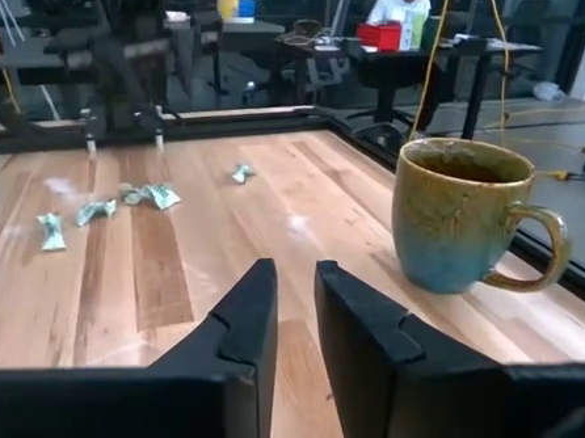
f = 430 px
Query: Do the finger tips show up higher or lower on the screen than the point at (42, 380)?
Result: Higher
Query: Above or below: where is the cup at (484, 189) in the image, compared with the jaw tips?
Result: Above
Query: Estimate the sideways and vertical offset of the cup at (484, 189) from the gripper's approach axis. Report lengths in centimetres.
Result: Right: 14.5 cm, down: 3.7 cm
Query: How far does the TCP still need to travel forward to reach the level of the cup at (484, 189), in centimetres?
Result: 18.4 cm
